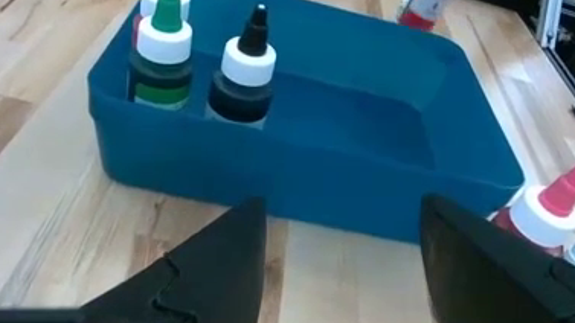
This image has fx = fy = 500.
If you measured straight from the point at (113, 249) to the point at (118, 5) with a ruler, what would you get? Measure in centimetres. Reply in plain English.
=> The estimated distance from the point at (118, 5) to the point at (113, 249) is 27.3 cm.
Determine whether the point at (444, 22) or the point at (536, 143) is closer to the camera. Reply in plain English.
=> Measured from the camera, the closer of the point at (444, 22) and the point at (536, 143) is the point at (536, 143).
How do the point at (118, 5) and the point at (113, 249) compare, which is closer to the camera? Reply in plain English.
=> Of the point at (118, 5) and the point at (113, 249), nearest the camera position is the point at (113, 249).
